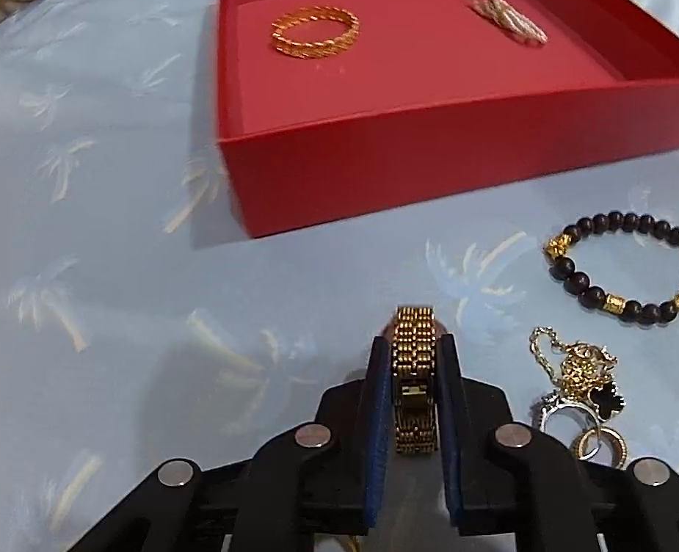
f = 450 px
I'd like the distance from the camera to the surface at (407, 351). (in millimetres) 120 millimetres
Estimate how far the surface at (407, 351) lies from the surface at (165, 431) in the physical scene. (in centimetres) 8.1 centimetres
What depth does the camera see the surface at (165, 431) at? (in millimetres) 131 millimetres
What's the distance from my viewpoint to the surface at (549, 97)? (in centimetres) 14.2 centimetres
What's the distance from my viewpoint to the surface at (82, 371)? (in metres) 0.144 metres
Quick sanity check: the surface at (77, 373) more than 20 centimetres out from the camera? no
